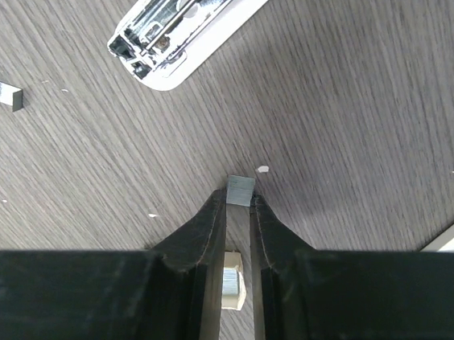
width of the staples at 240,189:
1.2 centimeters.
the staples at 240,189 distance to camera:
14.8 centimeters.
